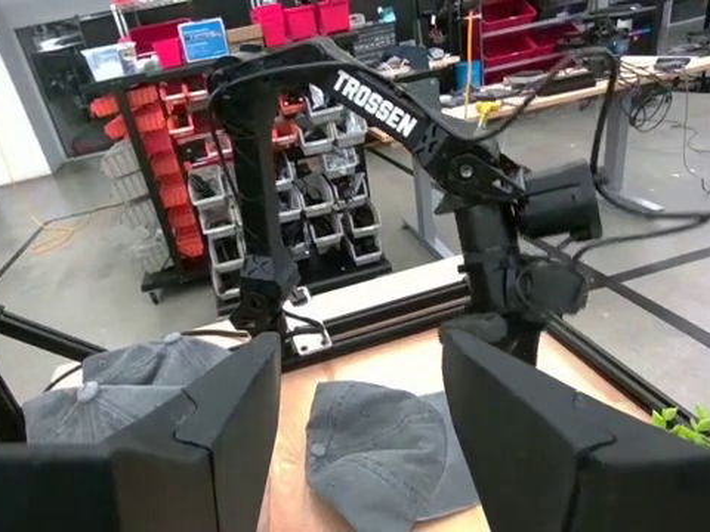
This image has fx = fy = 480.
<question>Could you check if the surface at <327, 250> is closer to the camera than 6 m? Write 1 for yes and 0 for no.</question>
<answer>1</answer>
<question>Could you check which is nearer to the camera, the surface at <286, 70> or the surface at <318, 330>? Use a full sentence.</question>
<answer>From the camera's viewpoint, the closer of the surface at <286, 70> and the surface at <318, 330> is the surface at <286, 70>.</answer>
<question>Find the distance between the surface at <330, 356> and the camera. Use a full sentence.</question>
<answer>The z-distance from the camera to the surface at <330, 356> is 0.695 m.</answer>
<question>What is the distance between the surface at <286, 70> and the surface at <330, 356>, measured point to point? Use a full sentence.</question>
<answer>The distance from the surface at <286, 70> to the surface at <330, 356> is 0.401 m.</answer>
<question>Report the depth value at the surface at <299, 28>. Use a full sentence.</question>
<answer>In camera coordinates, the surface at <299, 28> has a depth of 2.212 m.</answer>
<question>From the camera, how far is the surface at <511, 413>? Use a full sentence.</question>
<answer>Looking through the camera, the surface at <511, 413> is about 0.077 m away.</answer>
<question>For this image, is the surface at <688, 451> less than 0.12 m away from the camera? Write 1 for yes and 0 for no.</question>
<answer>1</answer>
